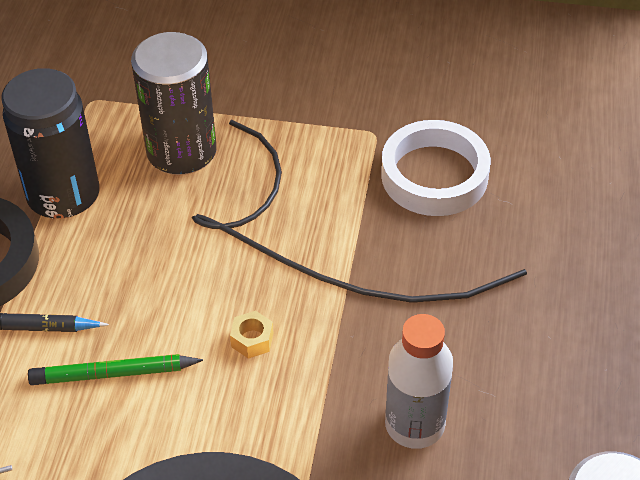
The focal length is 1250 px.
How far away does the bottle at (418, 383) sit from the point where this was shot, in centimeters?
90.9

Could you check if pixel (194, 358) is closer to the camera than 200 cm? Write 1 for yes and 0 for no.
1

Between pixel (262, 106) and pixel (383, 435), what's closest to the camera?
pixel (383, 435)

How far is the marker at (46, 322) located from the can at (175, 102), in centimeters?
21.8

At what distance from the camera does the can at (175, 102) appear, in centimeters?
108.6

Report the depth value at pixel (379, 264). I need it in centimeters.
109.4

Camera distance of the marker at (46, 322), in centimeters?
103.8

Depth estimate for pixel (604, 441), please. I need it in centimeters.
97.8

